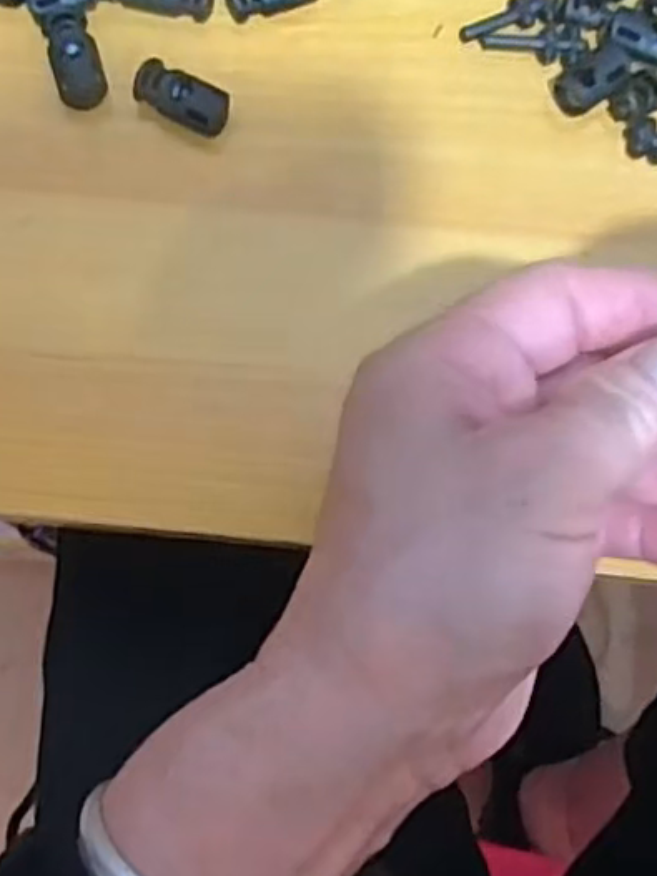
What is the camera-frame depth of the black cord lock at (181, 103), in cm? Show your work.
Edges: (134, 75), (228, 120)
Real span across the line of sight ≈ 3.0 cm
Span in the image = √((228 − 134)² + (120 − 75)²) = 104 px
Focal length ≈ 1000 px
Distance from the camera = focal length × real span / span in the image = 1000 × 3.0 / 104 = 28.8 cm
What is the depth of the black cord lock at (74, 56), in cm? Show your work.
Edges: (62, 13), (90, 110)
Real span across the line of sight ≈ 2.9 cm
Span in the image = √((90 − 62)² + (110 − 13)²) = 101 px
Distance from the camera = focal length × real span / span in the image = 1000 × 2.9 / 101 = 28.7 cm
